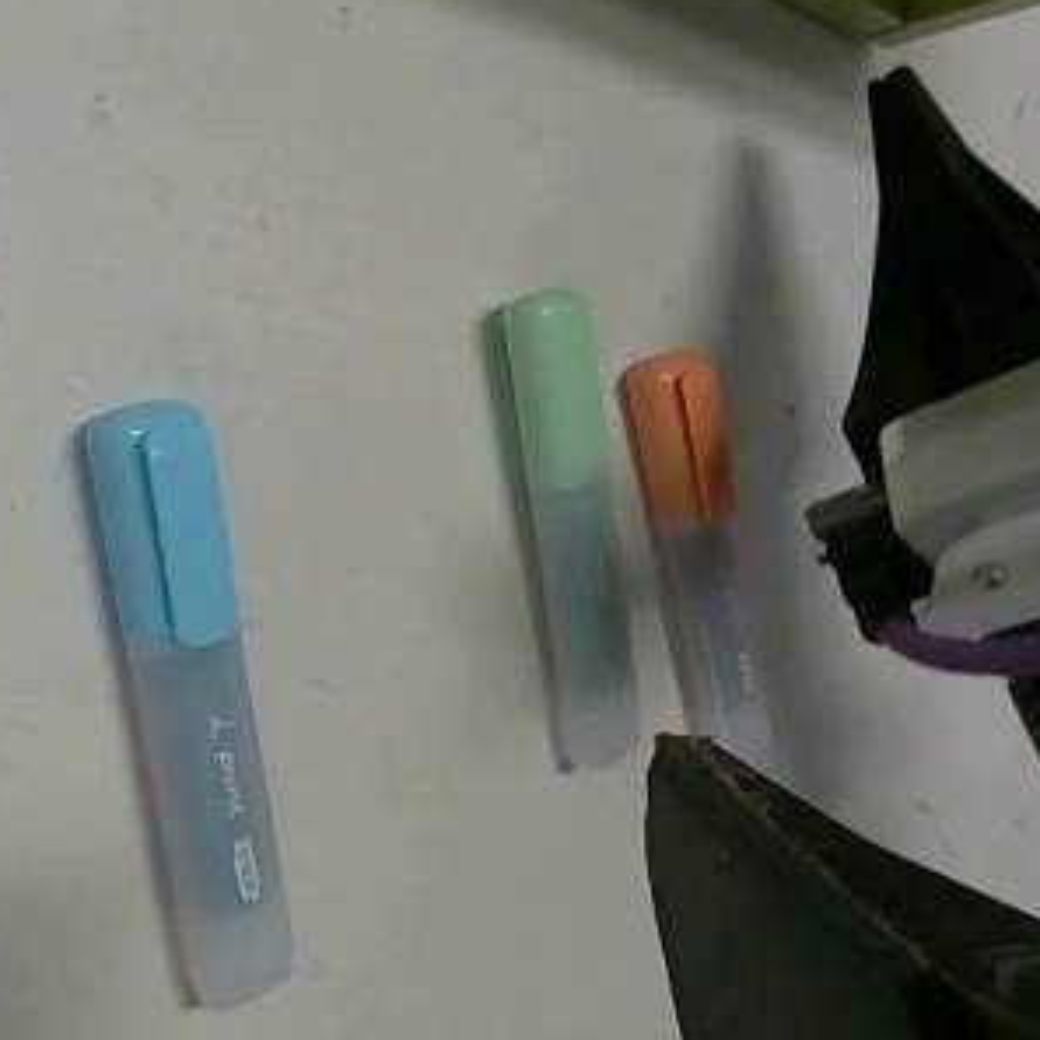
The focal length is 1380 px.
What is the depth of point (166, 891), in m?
0.271
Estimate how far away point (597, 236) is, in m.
0.353
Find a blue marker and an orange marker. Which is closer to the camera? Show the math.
Blue marker: pixel (155, 481), depth ≈ 24.9 cm
Orange marker: pixel (677, 411), depth ≈ 35.7 cm
Comparison: 24.9 < 35.7
Closer: blue marker
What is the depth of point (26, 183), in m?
0.246
